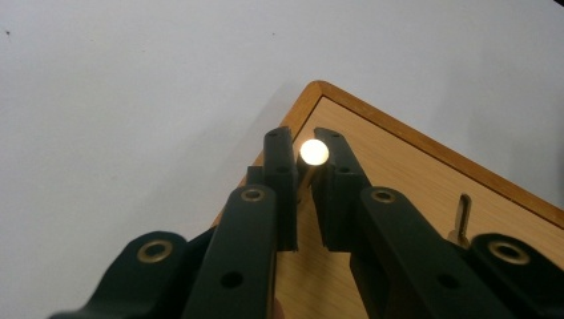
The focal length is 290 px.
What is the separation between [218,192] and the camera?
12.8 centimetres

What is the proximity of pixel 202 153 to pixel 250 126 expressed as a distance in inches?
1.07

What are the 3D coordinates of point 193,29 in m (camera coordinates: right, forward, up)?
(-0.049, 0.158, 0.072)

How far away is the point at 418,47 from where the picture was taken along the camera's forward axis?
20.8 cm

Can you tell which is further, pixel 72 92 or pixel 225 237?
pixel 72 92

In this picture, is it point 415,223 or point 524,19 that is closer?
point 415,223

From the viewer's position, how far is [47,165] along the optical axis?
0.113m

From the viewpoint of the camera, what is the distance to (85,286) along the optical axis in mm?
101

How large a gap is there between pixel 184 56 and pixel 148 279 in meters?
0.127

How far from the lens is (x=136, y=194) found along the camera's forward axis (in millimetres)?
118

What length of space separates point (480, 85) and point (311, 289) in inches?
8.11

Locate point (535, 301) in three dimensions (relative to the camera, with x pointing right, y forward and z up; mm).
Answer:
(41, 47, -23)

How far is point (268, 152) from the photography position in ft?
0.300

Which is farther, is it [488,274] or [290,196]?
[290,196]

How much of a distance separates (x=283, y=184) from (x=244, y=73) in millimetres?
95

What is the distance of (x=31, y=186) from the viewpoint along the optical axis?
0.357 feet

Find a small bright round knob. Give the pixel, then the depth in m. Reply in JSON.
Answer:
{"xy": [314, 152], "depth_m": 0.090}

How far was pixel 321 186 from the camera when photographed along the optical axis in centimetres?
8.7
